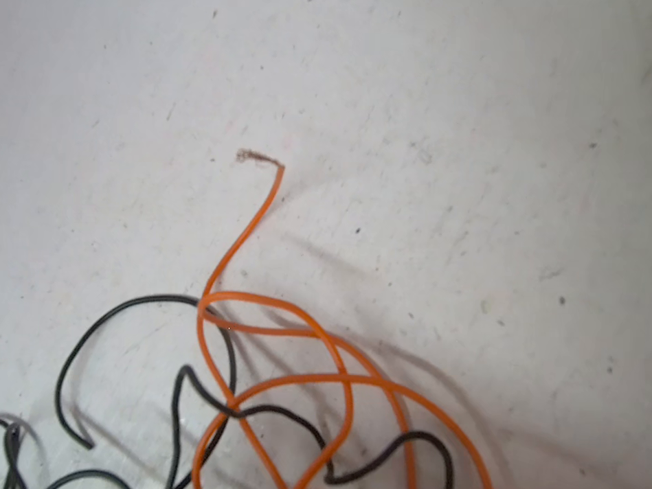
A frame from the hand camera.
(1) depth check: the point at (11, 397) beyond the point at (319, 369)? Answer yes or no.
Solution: yes
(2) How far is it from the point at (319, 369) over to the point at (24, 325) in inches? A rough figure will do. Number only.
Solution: 4
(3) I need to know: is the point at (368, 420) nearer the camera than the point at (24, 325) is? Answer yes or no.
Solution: yes
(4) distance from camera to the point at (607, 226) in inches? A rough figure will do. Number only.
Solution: 5
